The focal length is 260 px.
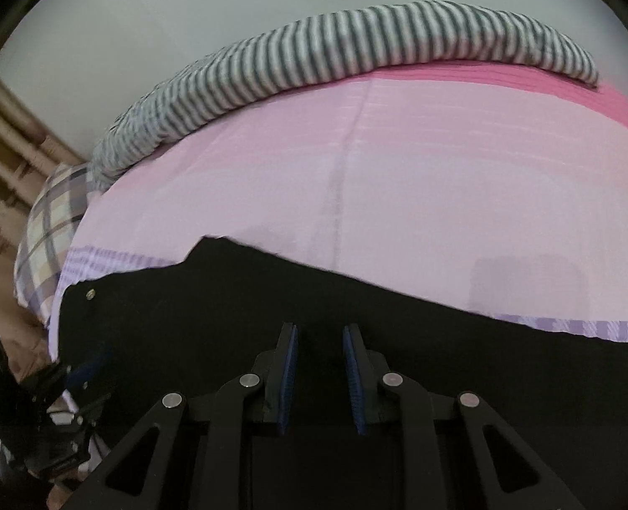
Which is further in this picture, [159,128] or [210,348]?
[159,128]

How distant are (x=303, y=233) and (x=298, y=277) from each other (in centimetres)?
3.9

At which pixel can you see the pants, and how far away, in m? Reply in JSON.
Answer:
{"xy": [321, 299], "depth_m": 0.139}

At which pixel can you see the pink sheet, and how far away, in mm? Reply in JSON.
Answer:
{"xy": [405, 182], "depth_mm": 165}

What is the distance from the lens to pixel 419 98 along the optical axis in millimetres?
199

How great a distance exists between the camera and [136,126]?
0.314 metres

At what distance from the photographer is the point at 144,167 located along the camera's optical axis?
0.370m

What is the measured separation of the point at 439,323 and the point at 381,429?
0.224 ft

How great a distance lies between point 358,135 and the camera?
0.202m

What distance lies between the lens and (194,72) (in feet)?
0.871

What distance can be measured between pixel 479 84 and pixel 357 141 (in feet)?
0.530

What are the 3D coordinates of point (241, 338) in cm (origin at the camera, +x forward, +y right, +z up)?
(14.0, -4.2, -4.8)

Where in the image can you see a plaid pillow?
(49, 232)

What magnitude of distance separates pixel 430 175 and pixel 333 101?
14.8 centimetres

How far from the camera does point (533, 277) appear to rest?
0.352ft

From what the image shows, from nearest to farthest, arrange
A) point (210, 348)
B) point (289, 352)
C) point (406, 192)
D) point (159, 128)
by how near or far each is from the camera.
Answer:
point (289, 352)
point (210, 348)
point (406, 192)
point (159, 128)

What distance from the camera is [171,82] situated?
11.10 inches

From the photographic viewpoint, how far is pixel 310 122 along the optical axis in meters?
0.235

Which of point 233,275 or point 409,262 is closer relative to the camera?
point 409,262

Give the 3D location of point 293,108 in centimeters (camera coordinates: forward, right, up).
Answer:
(26.0, -2.4, 16.7)
